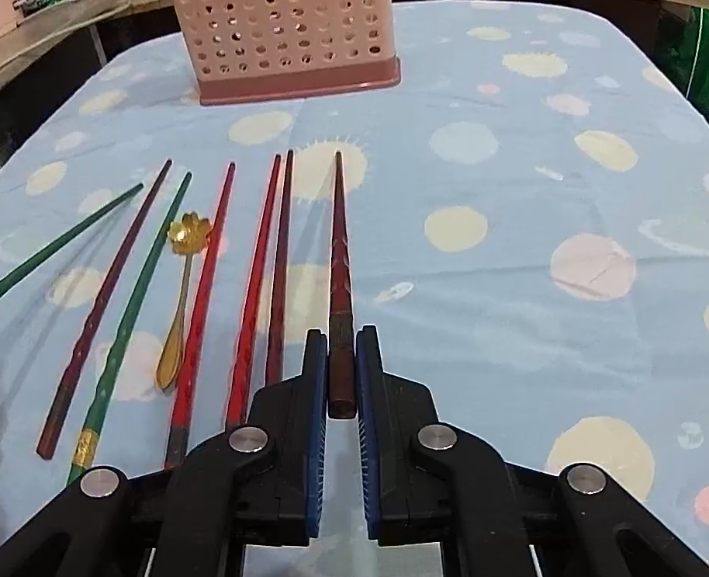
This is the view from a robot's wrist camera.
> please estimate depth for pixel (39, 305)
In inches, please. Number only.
10.2
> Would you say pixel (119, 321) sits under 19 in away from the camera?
yes
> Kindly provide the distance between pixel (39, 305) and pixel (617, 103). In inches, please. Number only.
18.0
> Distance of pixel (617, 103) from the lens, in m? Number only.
0.333
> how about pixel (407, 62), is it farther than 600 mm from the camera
no
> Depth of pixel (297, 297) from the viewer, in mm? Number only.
245
